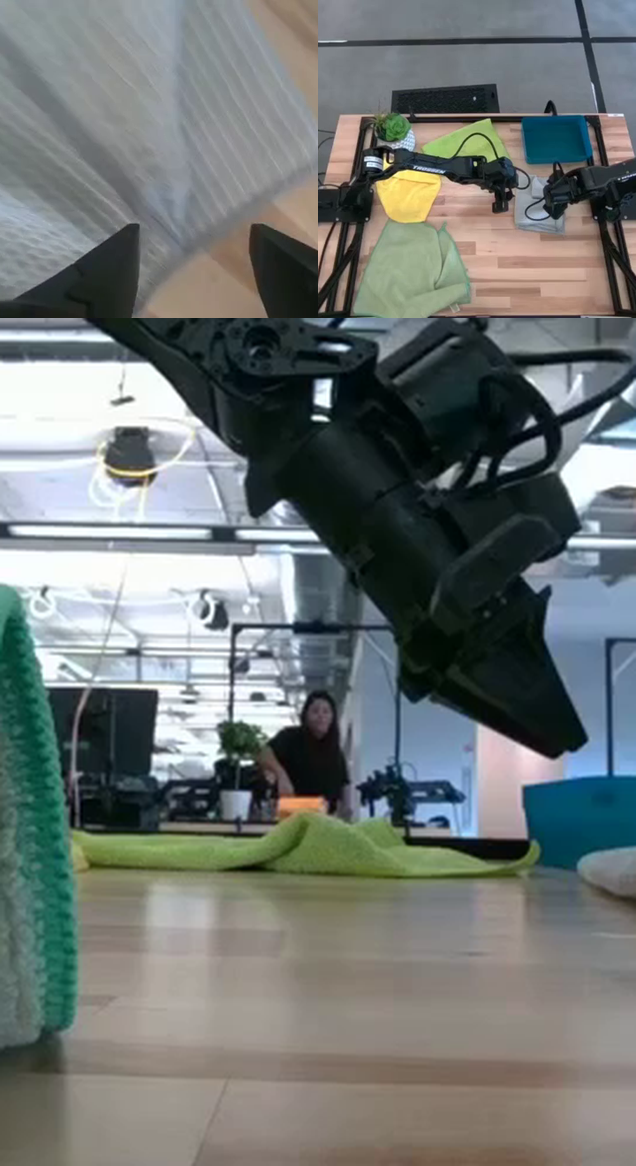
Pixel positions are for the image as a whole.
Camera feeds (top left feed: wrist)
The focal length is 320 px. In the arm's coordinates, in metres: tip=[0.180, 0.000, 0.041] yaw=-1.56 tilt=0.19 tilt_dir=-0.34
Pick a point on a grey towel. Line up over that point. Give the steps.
Grey towel: at (44, 149)
Where the gripper would land: (178, 196)
Gap right in the picture ≈ -0.066 m
Gap up in the picture ≈ 0.024 m
Picture right, in the arm's axes = (cos(yaw), sin(yaw)) = (cos(-1.56), sin(-1.56)) = (0.011, -1.000)
Picture up, in the arm's axes = (-sin(yaw), cos(yaw)) = (1.000, 0.011)
Move = gap right * picture right + gap up * picture up = -0.066 * (0.011, -1.000) + 0.024 * (1.000, 0.011) = (0.023, 0.066) m
New position = tip + move = (0.180, 0.000) + (0.023, 0.066) = (0.203, 0.066) m
Distance to move = sqrt(0.023^2 + 0.066^2) = 0.070 m
Lined up before the move (within 0.02 m)? 0.070 >= 0.02, so no
